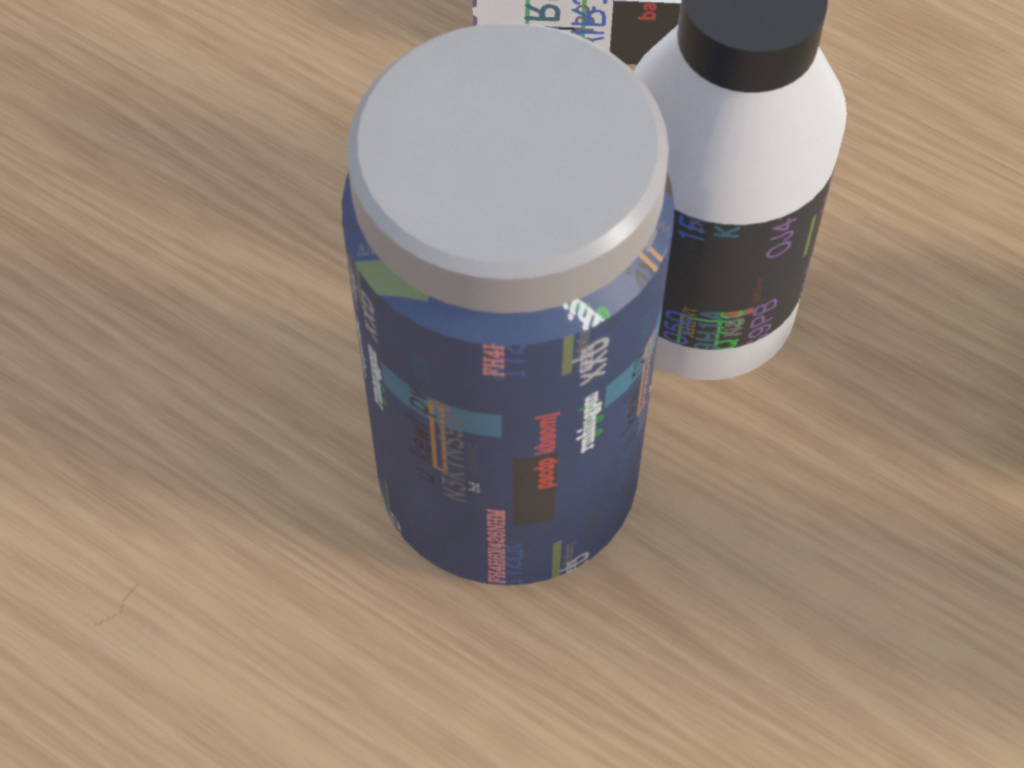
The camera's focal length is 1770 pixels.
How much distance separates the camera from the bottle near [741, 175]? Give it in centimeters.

37.9

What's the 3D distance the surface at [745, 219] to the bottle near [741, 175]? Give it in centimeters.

1.4

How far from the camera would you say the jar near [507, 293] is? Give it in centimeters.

31.2

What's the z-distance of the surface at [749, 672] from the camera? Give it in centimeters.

41.1

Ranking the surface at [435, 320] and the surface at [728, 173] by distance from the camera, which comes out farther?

surface at [728, 173]

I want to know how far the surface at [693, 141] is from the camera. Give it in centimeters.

37.8

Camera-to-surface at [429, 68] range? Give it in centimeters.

32.9

